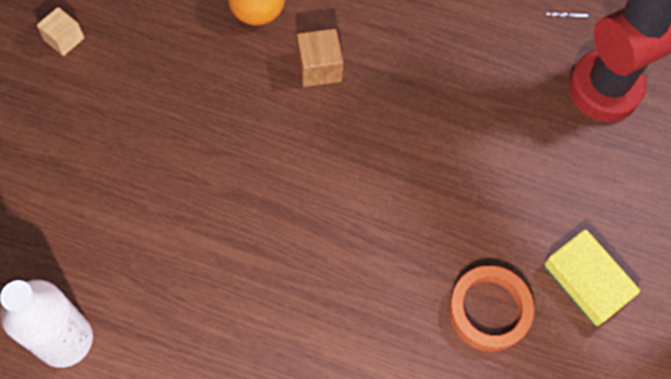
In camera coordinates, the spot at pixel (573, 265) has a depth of 111.7 cm.
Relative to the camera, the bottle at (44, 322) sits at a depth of 94.4 cm.
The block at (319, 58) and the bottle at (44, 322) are 49.3 cm apart.
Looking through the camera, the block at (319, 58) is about 119.3 cm away.
